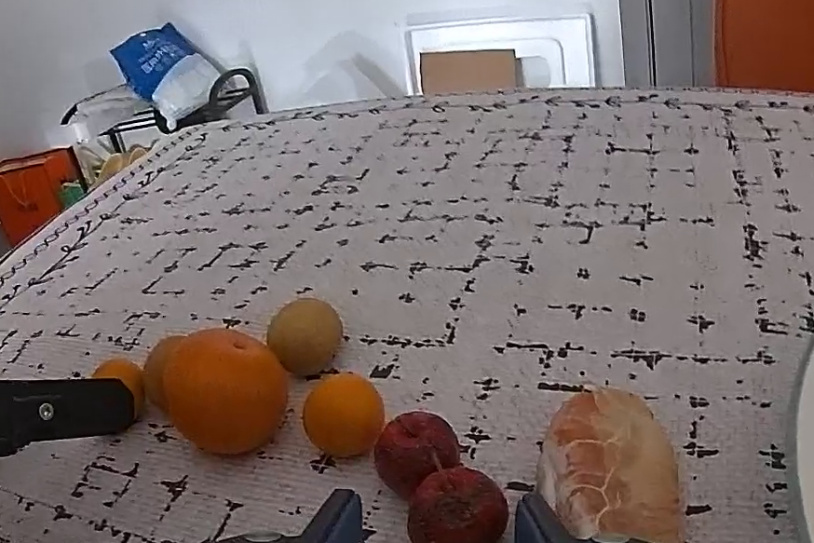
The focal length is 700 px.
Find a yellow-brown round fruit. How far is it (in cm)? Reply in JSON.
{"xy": [305, 333], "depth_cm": 23.6}
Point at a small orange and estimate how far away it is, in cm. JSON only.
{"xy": [341, 414], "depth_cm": 20.2}
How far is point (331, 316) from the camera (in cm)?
24.2
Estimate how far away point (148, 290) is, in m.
0.314
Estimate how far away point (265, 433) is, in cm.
21.3
